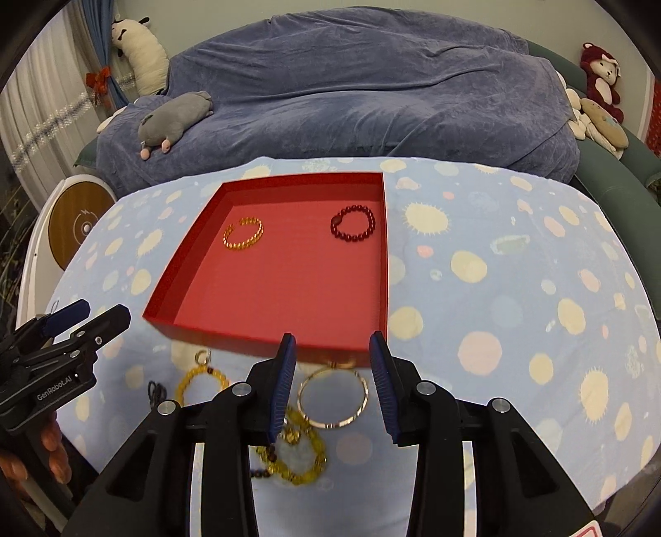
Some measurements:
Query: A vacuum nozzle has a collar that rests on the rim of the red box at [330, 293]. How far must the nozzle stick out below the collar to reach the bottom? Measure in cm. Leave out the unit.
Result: 4.5
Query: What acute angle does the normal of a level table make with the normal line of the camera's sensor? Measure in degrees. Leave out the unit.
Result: 39
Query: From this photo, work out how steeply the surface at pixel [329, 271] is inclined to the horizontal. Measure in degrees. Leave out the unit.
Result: 1
